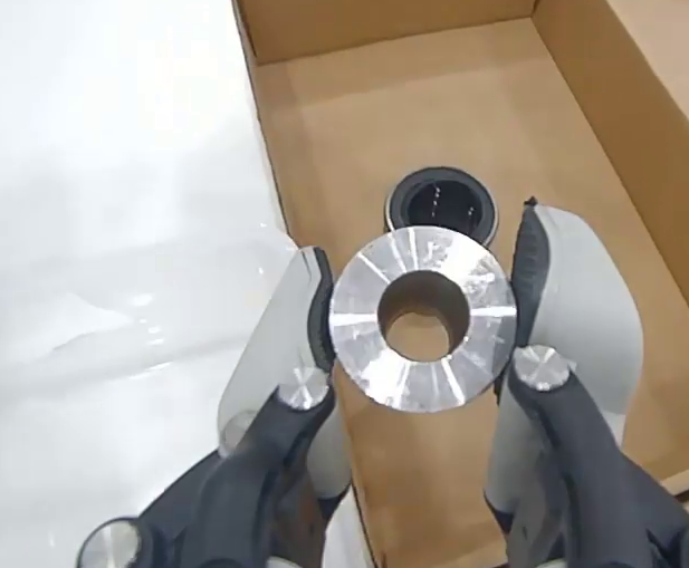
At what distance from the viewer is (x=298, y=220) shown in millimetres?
312

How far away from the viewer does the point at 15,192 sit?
1.110 ft

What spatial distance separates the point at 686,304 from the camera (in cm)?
27.0

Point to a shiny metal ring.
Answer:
(463, 360)

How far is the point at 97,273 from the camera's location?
208 mm

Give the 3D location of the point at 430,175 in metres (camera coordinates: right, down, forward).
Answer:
(0.038, -0.049, 0.238)

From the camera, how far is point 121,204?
1.083 ft

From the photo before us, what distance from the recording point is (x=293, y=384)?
0.09 m

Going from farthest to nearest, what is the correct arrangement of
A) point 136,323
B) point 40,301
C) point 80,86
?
point 80,86 > point 136,323 > point 40,301

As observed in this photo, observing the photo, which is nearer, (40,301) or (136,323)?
(40,301)

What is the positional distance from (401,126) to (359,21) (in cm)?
7.7

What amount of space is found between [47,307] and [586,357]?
199 millimetres

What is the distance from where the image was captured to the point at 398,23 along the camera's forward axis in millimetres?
346

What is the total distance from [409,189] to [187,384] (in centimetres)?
14.8

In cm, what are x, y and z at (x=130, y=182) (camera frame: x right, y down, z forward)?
(-12.5, -6.0, 33.6)

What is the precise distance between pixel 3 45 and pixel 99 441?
28.3 cm

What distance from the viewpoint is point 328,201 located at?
1.032ft

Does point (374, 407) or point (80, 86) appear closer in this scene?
point (374, 407)
